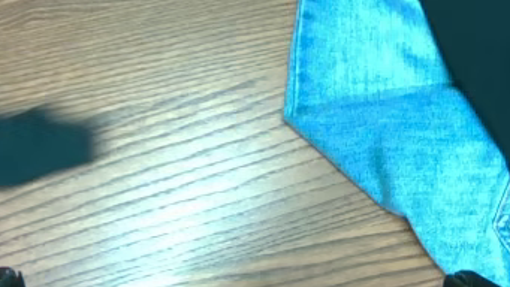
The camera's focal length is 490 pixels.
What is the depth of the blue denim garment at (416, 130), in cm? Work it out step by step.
Physical span: about 9.7 cm
Endpoints: (343, 171), (467, 102)
Span in the image = sqrt((467 - 343)^2 + (171 - 102)^2) = 142 px
Depth = focal length * physical span / span in the image = 490 * 9.7 / 142 = 33.5 cm
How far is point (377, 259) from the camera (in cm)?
32.4
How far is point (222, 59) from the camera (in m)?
0.357
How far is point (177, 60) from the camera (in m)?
0.356
